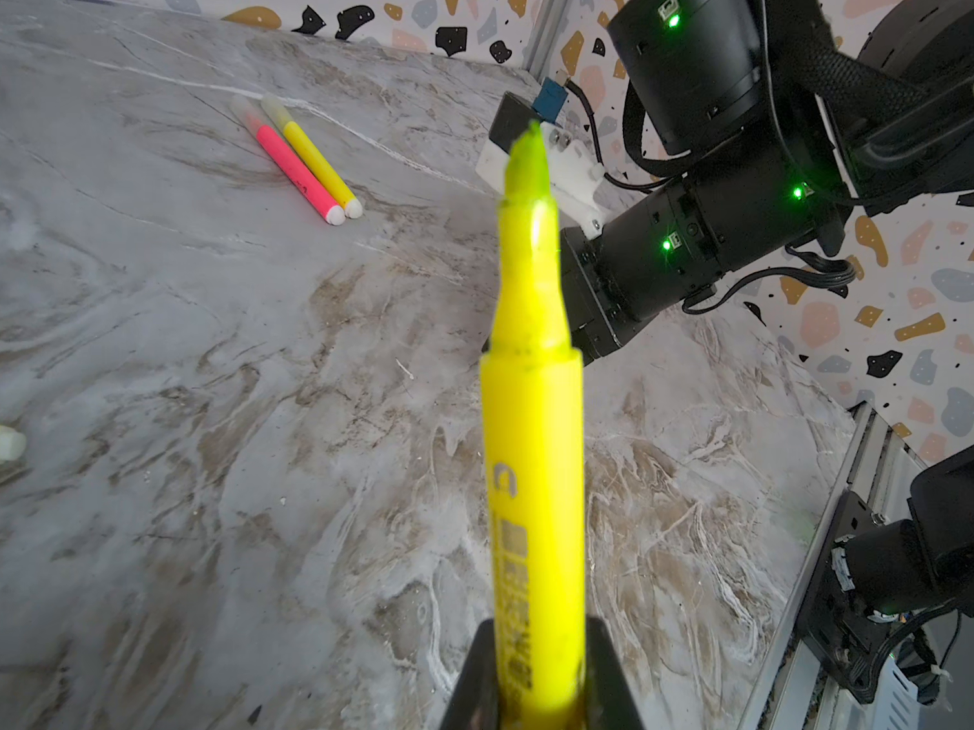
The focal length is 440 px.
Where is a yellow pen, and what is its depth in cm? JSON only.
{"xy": [532, 363], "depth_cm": 5.7}
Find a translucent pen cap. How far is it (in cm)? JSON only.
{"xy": [273, 108], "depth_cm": 37.6}
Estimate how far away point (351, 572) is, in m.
0.228
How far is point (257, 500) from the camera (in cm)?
22.5
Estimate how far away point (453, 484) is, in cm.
27.8
